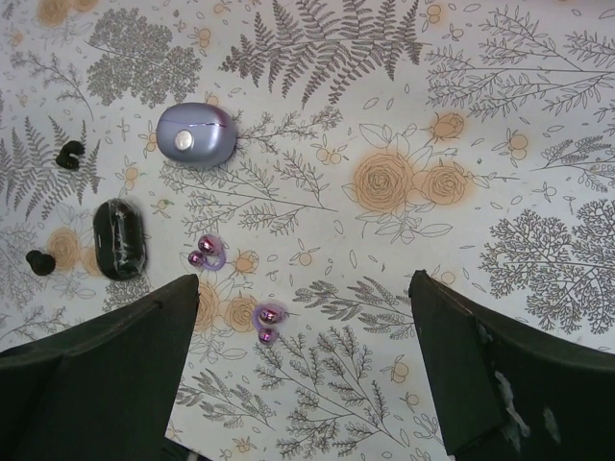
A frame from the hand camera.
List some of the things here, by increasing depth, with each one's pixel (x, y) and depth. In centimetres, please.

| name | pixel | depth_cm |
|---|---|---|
| purple bead hair tie | [271, 313] | 26.4 |
| purple bead hair tie | [209, 245] | 28.3 |
| small black object | [120, 249] | 29.4 |
| small black object | [65, 159] | 33.2 |
| small black object | [41, 264] | 33.3 |

